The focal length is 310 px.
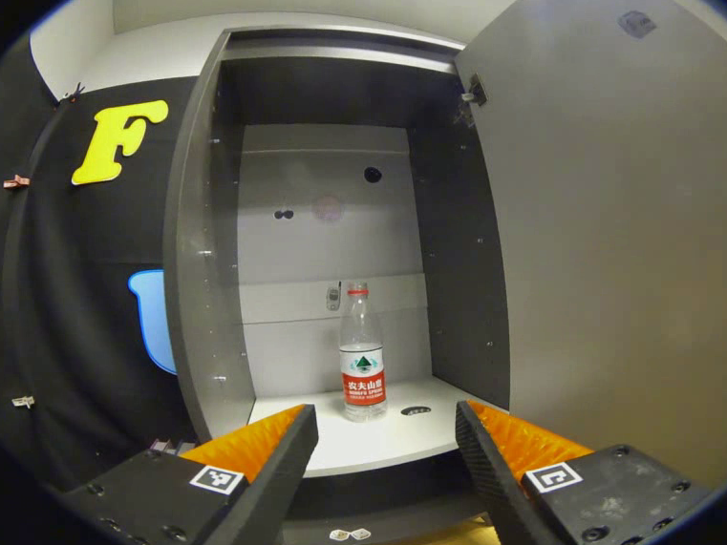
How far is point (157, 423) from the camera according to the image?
1.898ft

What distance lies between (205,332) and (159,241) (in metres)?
0.52

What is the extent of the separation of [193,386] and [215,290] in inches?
6.59

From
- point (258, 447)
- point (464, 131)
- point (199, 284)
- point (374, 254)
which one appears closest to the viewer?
point (258, 447)

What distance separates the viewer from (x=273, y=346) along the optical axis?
54.0 centimetres

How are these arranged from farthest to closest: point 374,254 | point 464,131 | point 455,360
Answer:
1. point 374,254
2. point 455,360
3. point 464,131

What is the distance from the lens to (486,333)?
1.334 feet

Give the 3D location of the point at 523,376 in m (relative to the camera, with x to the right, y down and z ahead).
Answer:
(0.194, 0.148, 0.318)

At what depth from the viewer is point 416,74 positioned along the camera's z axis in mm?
385

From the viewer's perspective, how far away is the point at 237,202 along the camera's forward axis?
0.54 meters

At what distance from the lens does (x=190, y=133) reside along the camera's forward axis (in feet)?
0.82

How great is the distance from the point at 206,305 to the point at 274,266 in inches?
9.54

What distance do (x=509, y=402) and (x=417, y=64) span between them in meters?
0.58

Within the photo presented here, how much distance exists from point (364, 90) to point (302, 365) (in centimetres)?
58.2

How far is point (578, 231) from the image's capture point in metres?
0.24

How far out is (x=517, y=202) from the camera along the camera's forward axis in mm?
319

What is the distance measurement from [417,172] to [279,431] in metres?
0.60

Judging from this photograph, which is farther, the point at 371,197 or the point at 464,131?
the point at 371,197

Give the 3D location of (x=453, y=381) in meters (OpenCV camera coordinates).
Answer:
(0.162, 0.230, 0.513)

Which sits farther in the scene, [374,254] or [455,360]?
[374,254]

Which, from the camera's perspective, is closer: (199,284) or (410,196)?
(199,284)

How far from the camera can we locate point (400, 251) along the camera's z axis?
2.010 ft

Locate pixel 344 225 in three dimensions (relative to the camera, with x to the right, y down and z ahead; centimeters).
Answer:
(-3.8, -10.4, 59.1)
